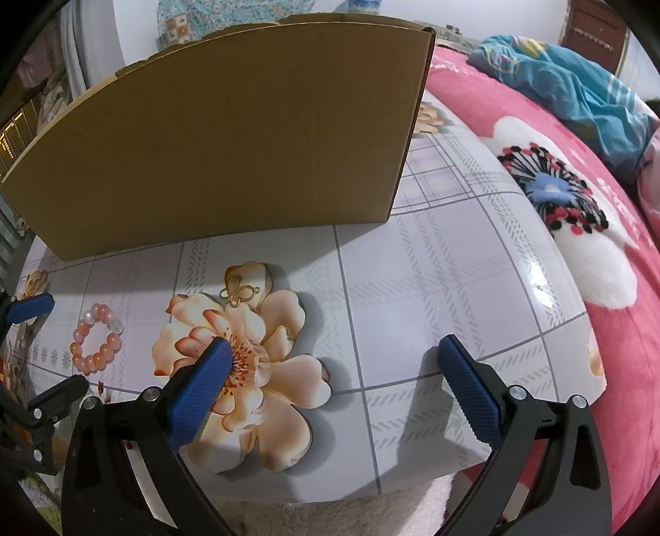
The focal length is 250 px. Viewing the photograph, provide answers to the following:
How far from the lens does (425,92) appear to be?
0.247m

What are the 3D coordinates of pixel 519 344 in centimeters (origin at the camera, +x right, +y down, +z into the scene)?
(9.2, 3.7, 10.1)

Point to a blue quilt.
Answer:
(569, 87)

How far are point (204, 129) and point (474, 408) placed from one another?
0.145 m

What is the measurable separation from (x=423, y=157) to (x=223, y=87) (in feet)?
0.505

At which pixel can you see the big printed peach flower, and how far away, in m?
[264, 354], 0.111 m

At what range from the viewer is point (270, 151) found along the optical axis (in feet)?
0.319

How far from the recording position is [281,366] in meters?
0.109

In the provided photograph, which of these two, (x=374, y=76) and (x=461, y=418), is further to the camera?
(x=461, y=418)

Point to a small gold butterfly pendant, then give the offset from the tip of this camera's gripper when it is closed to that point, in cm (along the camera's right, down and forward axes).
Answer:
(239, 290), offset (-5.3, -2.6, -0.2)

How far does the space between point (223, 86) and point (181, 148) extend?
0.035 meters

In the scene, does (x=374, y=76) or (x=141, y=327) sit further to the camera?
(x=141, y=327)

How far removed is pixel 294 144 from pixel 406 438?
136mm

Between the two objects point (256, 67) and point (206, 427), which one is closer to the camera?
point (256, 67)

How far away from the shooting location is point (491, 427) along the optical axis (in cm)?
5.5

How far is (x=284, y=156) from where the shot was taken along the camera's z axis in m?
0.101

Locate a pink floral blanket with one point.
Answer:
(577, 215)

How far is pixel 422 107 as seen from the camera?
0.696 feet

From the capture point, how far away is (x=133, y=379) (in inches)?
3.82

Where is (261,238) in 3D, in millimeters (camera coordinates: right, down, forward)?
(-45, -19, 144)

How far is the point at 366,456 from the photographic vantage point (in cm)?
8.8
